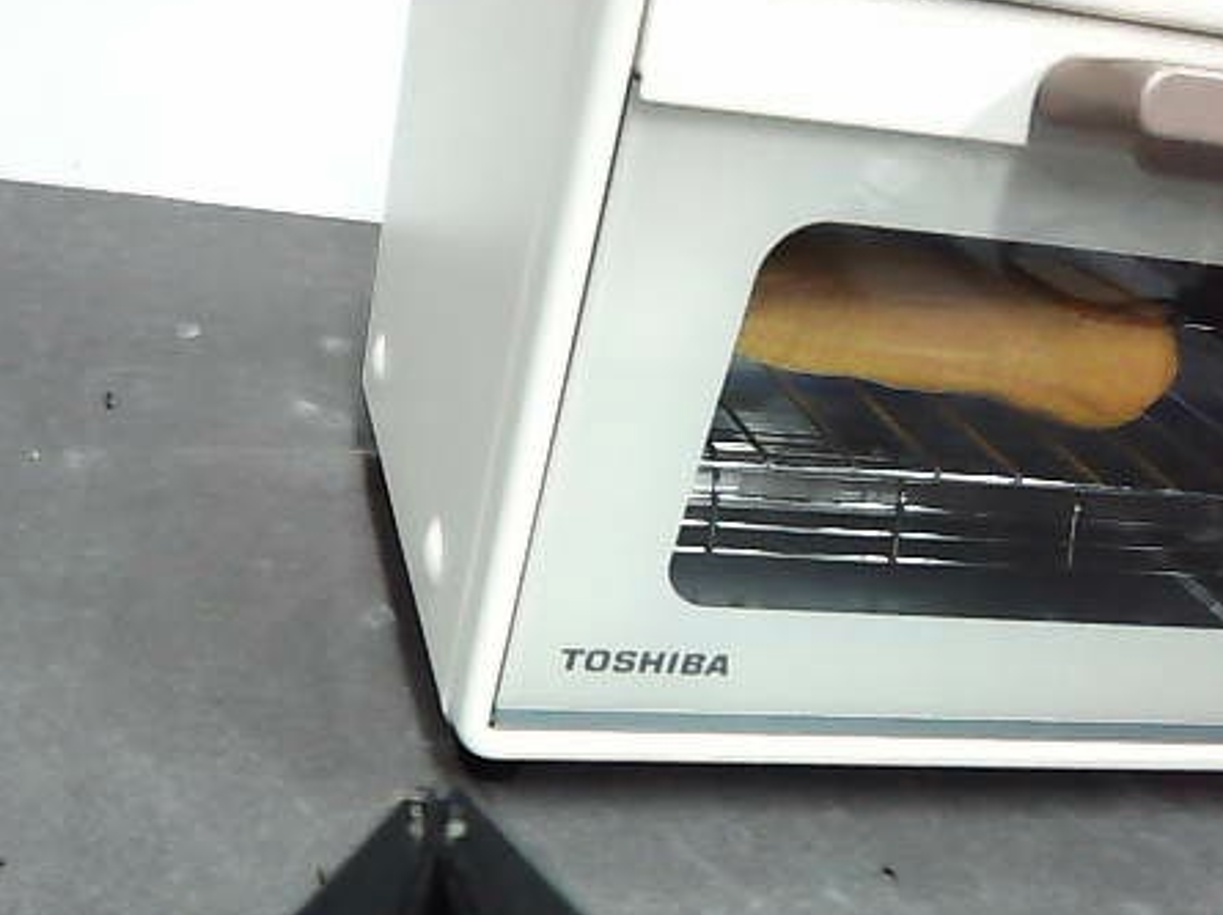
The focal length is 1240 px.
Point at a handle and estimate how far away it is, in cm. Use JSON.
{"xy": [1188, 122], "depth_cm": 20.3}
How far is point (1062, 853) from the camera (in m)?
0.336
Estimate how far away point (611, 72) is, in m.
0.211
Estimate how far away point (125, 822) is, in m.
0.296
